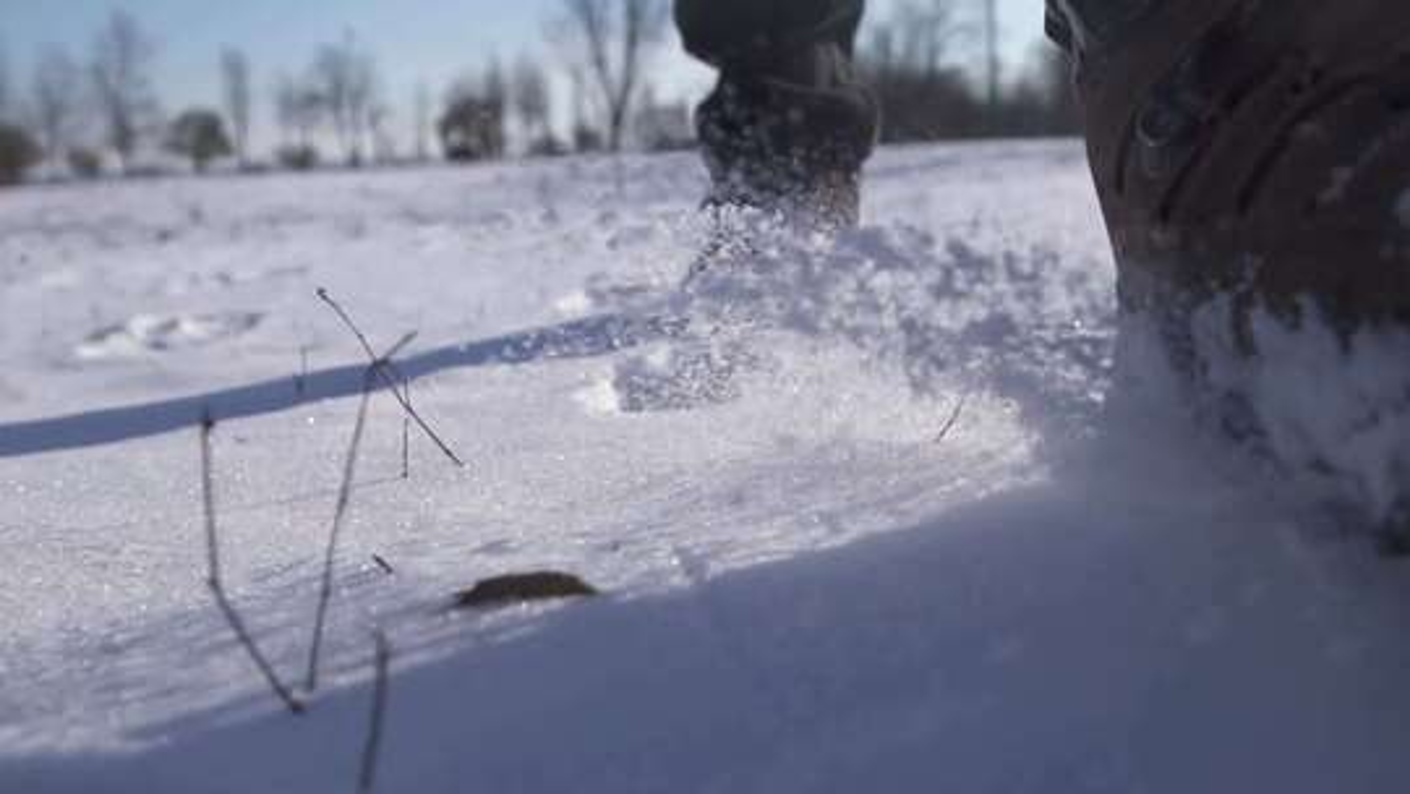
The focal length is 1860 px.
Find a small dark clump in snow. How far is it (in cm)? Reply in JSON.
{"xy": [523, 591], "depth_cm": 82.8}
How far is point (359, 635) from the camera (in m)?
0.794
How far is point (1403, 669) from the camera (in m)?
0.766
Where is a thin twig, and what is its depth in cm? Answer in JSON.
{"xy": [335, 536], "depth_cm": 87.9}
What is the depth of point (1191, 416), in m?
0.906
